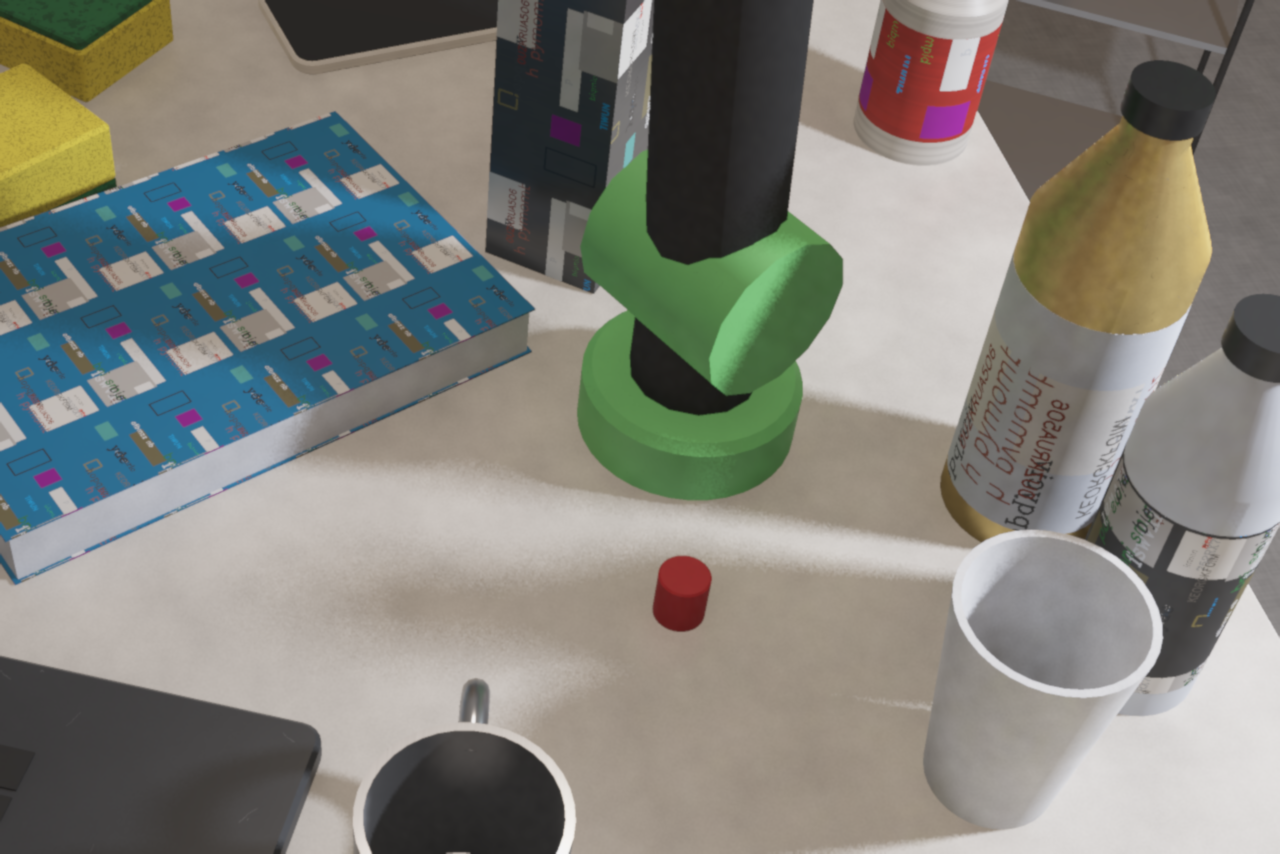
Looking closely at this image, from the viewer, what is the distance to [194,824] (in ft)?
2.073

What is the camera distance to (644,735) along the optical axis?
0.691 metres

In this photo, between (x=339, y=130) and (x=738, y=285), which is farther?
(x=339, y=130)

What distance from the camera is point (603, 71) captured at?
0.773 metres

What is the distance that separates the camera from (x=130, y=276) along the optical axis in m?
0.798

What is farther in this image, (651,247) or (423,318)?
(423,318)

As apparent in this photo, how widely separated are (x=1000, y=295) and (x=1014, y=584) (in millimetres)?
124

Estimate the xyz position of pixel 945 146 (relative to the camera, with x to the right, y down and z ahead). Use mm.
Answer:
(159, -146, 950)

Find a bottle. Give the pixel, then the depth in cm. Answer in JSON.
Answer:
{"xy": [1085, 317], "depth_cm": 67.8}

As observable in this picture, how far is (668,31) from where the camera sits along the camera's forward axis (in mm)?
632

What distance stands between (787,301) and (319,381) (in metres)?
0.200

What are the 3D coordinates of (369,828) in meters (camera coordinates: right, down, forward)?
(-0.087, 0.129, 0.588)

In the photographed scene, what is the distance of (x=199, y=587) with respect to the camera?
2.356ft

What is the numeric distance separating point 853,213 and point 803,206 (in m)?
0.025

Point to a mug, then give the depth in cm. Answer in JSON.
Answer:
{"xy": [464, 791], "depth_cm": 61.6}

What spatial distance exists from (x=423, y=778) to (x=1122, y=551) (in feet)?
0.875

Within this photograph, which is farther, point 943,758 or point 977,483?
point 977,483

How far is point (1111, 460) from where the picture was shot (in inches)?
29.05

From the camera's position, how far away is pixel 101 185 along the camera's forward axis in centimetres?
87.0
